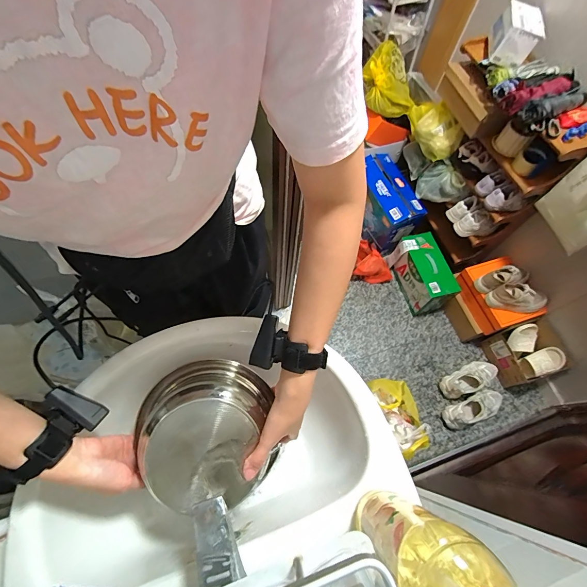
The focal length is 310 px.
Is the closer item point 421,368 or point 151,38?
point 151,38

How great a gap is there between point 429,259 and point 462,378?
56.4 cm

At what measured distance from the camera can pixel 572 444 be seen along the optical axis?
117.5 cm

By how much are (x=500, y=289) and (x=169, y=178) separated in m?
1.422

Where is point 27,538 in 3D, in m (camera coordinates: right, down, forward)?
(-0.332, 0.306, 0.372)

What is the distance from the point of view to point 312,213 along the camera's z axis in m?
0.322

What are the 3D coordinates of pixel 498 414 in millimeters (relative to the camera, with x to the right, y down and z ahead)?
(958, 569, 1439)

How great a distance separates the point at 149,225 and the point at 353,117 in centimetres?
23.4

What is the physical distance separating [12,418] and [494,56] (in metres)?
1.559

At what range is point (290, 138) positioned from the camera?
0.266m

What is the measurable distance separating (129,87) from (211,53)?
58mm

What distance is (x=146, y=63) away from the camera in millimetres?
200

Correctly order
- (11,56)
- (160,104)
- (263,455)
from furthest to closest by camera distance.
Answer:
(263,455) → (160,104) → (11,56)

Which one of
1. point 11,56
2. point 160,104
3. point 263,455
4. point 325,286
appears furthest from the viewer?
point 263,455

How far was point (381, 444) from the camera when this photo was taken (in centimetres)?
43.6

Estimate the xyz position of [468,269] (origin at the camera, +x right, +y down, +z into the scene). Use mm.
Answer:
(805, -105, 1436)

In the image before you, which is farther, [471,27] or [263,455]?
[471,27]

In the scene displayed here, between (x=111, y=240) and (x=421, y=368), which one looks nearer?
(x=111, y=240)

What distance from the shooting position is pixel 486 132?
1.241m

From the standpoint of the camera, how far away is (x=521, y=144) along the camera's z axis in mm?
1103

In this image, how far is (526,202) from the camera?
1238 millimetres

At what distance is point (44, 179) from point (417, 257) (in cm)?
147.4

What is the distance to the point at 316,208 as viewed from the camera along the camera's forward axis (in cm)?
31.8
